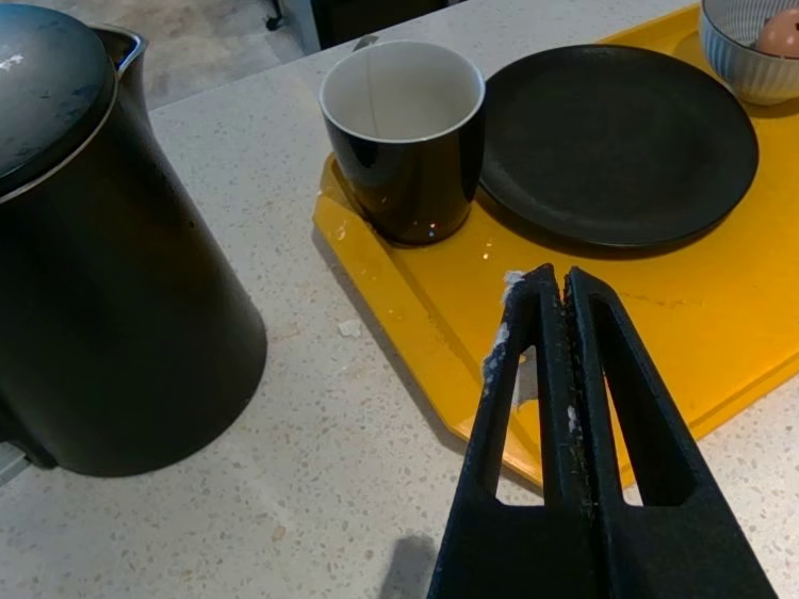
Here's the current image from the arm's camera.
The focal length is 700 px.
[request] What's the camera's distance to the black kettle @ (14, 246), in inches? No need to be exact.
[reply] 9 in
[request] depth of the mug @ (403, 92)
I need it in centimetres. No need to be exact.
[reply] 42 cm
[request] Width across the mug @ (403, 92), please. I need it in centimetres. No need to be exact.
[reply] 8 cm
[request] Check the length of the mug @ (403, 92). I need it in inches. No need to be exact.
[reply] 5 in
